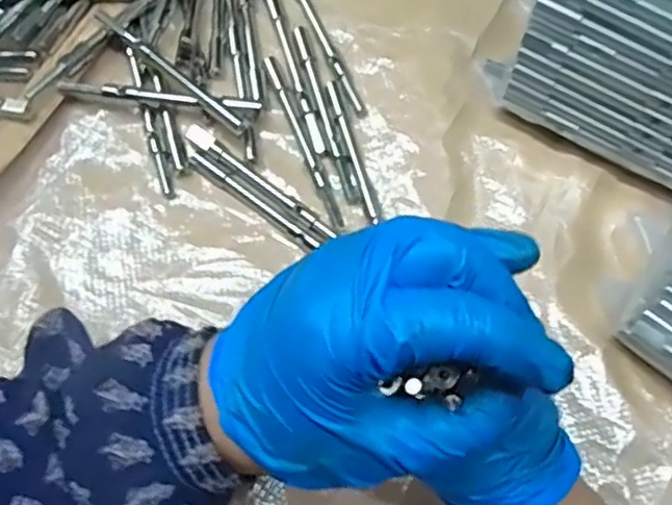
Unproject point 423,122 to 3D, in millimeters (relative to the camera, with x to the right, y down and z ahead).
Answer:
(50, -74, 379)

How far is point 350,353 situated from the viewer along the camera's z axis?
0.626ft

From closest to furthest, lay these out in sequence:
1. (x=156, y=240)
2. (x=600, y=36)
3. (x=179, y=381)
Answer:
1. (x=179, y=381)
2. (x=600, y=36)
3. (x=156, y=240)

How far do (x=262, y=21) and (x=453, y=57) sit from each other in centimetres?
11.5

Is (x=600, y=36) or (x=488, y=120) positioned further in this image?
(x=488, y=120)

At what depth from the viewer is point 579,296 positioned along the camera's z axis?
1.139 ft

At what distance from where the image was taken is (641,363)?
340 millimetres

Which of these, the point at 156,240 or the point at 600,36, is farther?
the point at 156,240

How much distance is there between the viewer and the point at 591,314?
1.133 ft

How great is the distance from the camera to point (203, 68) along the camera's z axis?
39.3cm

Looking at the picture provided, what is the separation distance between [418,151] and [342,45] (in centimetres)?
8.3

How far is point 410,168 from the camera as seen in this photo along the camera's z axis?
0.370 metres

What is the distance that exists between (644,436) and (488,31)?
241 mm

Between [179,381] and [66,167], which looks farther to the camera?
[66,167]

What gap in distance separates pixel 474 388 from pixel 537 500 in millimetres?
74

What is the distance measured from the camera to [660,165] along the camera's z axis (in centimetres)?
34.8

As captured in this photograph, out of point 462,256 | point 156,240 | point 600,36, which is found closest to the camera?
point 462,256

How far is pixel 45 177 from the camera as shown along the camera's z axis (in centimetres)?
37.8

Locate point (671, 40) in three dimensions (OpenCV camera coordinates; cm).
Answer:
(15.5, -9.8, 30.4)

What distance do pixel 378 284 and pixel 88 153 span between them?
0.828ft

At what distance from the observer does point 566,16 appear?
12.62 inches

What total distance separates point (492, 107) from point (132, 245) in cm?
21.6

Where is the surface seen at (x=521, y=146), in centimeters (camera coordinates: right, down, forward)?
(10.7, -6.1, 38.2)
